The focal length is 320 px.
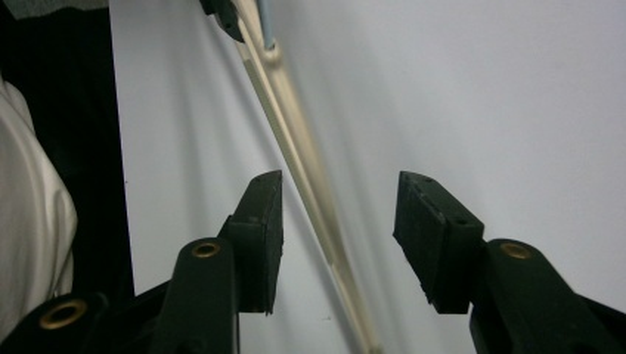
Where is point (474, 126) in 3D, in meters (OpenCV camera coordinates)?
(0.125, -0.039, 0.246)

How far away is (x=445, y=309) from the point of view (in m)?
0.079

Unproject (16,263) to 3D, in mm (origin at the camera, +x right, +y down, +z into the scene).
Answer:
(-207, 61, 224)

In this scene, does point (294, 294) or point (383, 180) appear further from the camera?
point (383, 180)

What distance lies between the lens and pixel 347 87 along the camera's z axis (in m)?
0.252

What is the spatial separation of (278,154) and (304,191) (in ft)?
0.112

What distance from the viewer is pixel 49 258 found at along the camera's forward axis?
24.3 centimetres

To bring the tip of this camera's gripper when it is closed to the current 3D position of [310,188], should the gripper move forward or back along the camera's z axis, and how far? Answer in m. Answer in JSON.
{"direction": "forward", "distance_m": 0.116}

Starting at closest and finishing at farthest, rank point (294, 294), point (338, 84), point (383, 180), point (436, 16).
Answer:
point (294, 294), point (383, 180), point (338, 84), point (436, 16)

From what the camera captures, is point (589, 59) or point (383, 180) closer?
point (383, 180)

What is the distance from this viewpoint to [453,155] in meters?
0.239

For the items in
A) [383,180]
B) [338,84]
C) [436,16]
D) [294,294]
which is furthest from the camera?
[436,16]

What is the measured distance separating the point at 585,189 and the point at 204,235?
10.88 inches

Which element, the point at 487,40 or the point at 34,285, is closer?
the point at 34,285

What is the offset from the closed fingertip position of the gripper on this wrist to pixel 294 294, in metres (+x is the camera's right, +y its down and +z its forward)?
(-0.021, 0.071, 0.098)

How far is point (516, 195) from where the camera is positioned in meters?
0.232

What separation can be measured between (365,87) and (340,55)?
3.5cm

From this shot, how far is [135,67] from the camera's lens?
9.89 inches

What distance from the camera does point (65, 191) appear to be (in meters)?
0.251

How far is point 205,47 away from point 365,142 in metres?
0.149

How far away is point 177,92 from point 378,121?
15.6 centimetres

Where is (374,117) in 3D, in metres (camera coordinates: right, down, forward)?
(0.047, -0.045, 0.246)

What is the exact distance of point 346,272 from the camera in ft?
0.703

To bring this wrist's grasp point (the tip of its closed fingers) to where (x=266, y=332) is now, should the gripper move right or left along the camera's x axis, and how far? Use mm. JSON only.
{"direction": "left", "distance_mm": 38}

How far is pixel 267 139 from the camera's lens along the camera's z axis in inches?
9.40

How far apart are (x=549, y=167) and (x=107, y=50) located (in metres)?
0.406

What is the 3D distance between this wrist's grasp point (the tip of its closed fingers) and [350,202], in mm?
117
